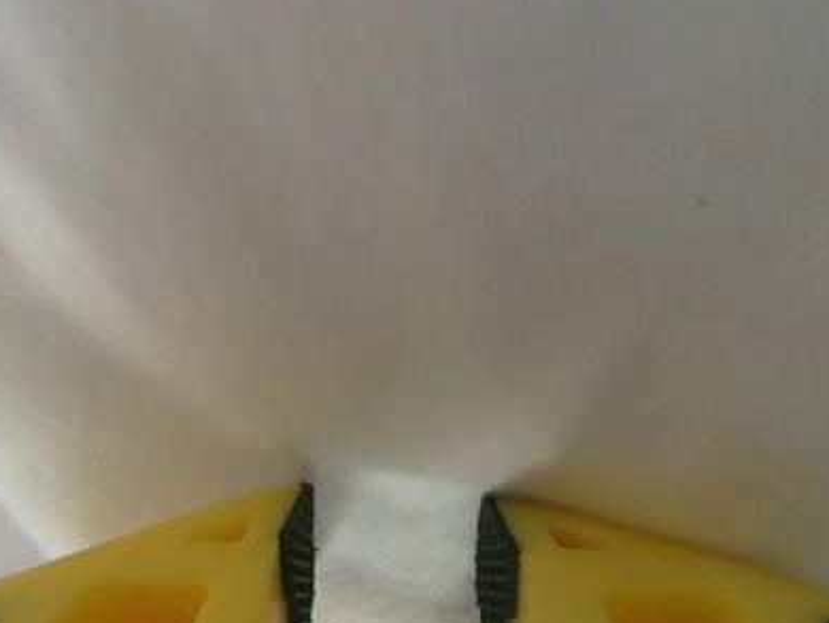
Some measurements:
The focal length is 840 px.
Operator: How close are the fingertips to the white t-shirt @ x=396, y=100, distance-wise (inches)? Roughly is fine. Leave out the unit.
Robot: 2
